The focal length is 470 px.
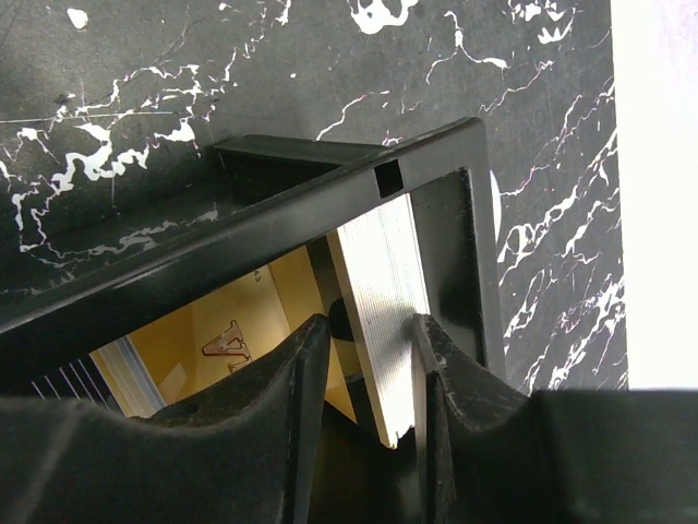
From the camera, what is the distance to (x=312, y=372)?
11.5 cm

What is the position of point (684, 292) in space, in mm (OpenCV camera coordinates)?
(288, 26, 378)

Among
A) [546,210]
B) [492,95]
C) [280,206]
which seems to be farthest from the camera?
[546,210]

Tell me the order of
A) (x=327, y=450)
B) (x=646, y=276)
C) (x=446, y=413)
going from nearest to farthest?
(x=446, y=413), (x=327, y=450), (x=646, y=276)

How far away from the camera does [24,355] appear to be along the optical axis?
70 mm

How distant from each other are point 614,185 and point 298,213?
0.333 m

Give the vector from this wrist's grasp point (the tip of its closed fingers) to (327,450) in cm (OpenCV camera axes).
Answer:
(-1.3, 4.5, 1.1)

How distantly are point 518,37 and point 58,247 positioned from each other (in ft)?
0.735

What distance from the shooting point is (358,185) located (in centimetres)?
9.8

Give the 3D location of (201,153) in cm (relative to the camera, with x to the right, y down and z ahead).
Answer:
(-4.6, -3.4, 15.5)

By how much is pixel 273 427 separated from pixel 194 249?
32 millimetres

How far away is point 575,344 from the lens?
0.363 m

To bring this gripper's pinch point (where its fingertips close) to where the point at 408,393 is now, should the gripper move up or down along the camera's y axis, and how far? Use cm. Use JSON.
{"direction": "down", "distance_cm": 2.3}

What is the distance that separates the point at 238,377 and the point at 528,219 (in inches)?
9.15

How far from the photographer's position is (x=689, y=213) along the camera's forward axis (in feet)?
1.108

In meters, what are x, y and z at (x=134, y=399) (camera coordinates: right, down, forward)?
(-0.062, 0.040, 0.142)

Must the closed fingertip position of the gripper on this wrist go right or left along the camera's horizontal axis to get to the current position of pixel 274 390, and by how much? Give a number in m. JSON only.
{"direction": "left", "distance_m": 0.019}

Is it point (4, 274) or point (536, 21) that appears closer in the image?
point (4, 274)

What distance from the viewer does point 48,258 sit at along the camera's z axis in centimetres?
13.0

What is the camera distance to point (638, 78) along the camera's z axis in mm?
308

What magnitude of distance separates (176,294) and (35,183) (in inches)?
3.01

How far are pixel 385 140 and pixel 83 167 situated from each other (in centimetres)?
11.0

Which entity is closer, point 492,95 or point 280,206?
point 280,206

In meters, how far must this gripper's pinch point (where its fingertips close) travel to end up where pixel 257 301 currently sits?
0.038

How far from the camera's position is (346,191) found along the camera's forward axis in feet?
0.317

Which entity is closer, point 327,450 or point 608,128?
point 327,450

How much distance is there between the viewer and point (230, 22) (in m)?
0.151
